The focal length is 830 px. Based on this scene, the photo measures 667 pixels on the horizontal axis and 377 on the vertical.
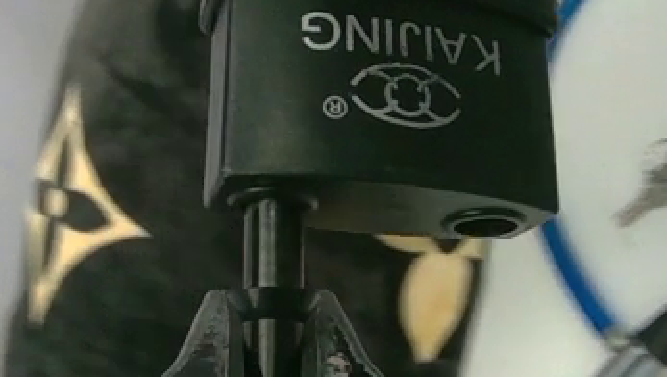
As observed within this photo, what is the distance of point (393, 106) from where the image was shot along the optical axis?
11.6 cm

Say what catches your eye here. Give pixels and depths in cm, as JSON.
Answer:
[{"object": "black padlock", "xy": [381, 66], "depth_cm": 11.7}]

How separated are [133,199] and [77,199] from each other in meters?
0.05

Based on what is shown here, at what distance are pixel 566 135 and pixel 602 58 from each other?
0.05m

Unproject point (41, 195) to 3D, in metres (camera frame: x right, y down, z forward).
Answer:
(-0.201, 0.005, 0.560)

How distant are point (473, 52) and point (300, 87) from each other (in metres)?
0.03

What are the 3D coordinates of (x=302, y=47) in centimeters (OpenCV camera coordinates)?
(-0.4, -2.0, 11.7)

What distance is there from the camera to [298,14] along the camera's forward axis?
0.12m

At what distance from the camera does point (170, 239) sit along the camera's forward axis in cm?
47.3

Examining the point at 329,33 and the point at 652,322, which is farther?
the point at 652,322

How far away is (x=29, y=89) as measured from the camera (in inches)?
27.01

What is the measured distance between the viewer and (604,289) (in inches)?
16.97

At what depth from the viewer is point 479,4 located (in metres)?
0.12

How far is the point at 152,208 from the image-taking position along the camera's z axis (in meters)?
0.48

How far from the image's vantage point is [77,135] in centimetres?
53.3

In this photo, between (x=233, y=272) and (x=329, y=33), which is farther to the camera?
(x=233, y=272)

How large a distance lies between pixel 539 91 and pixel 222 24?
0.159 ft
